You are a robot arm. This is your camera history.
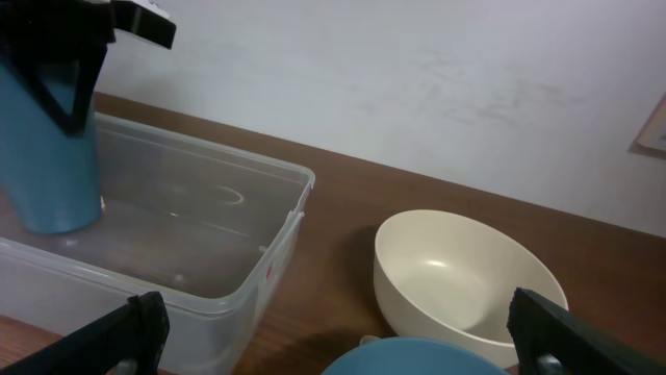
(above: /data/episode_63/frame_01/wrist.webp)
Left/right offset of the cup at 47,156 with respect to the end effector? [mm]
left: 243 mm
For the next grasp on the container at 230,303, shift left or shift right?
left
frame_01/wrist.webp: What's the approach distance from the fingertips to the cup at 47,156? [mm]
197 mm
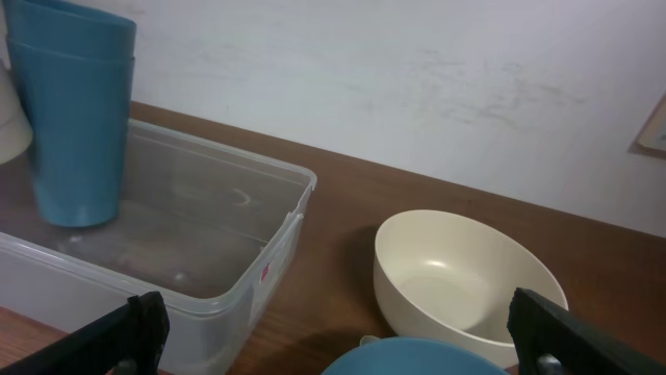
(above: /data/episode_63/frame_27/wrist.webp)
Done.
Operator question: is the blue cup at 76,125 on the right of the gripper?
no
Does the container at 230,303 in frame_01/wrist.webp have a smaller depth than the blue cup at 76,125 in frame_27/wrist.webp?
yes
